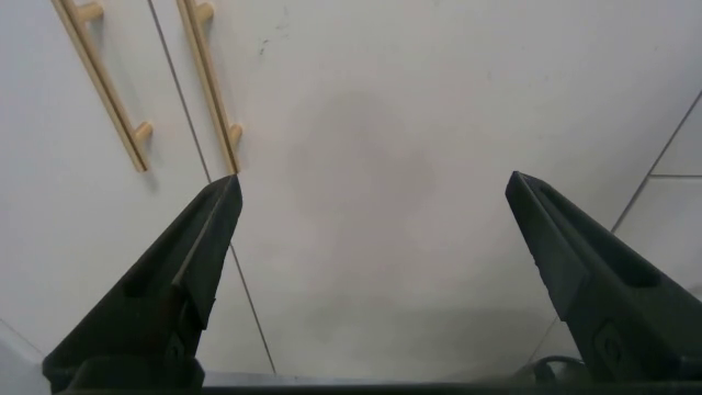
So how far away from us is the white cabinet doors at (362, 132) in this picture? 26.5 cm.
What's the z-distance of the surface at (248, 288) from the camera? 40.7 cm.
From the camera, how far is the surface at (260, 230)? 34.1 cm.
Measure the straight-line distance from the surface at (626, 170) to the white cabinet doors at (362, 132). 21.6 cm.
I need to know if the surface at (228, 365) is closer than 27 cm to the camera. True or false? False.
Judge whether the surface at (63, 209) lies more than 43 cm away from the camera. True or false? False.
